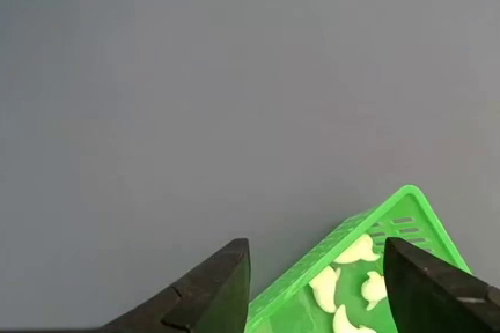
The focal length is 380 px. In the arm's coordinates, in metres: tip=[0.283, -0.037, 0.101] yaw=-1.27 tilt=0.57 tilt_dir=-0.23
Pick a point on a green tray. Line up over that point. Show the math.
Green tray: at (421, 226)
Spot straight below the gripper: (236, 253)
Gap right in the image ≈ 0.089 m
Gap up in the image ≈ 0.015 m
Image right, in the arm's axes = (cos(yaw), sin(yaw)) = (cos(-1.27), sin(-1.27)) = (0.296, -0.955)
Image up, in the arm's axes = (-sin(yaw), cos(yaw)) = (0.955, 0.296)
Move = gap right × image right + gap up × image up = 0.089 × (0.296, -0.955) + 0.015 × (0.955, 0.296) = (0.041, -0.081) m
Target = tip + move = (0.283, -0.037) + (0.041, -0.081) = (0.324, -0.118) m
Distance to move = √(0.041² + (-0.081)²) = 0.091 m
Lined up before the move (within 0.02 m)? 0.091 ≥ 0.02, so no
